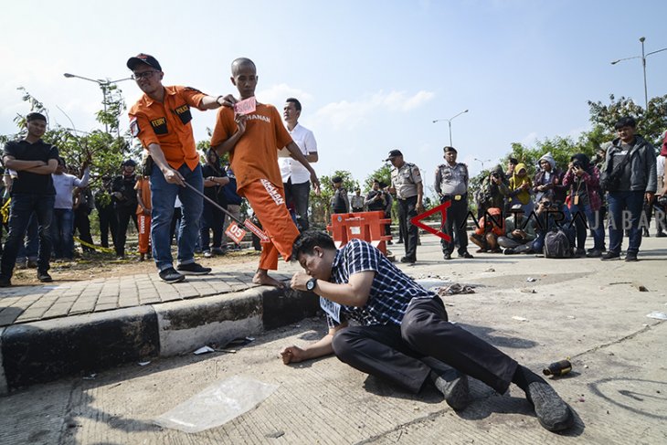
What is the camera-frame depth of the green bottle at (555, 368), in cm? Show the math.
Edge pixels: (542, 373), (572, 365)
Real size across the view ≈ 14.8 cm
Size in pixels = √((572 - 542)² + (373 - 365)²) = 31 px
Focal length ≈ 390 px
Distance = focal length · real size / size in pixels = 390 · 14.8 / 31 = 186.2 cm
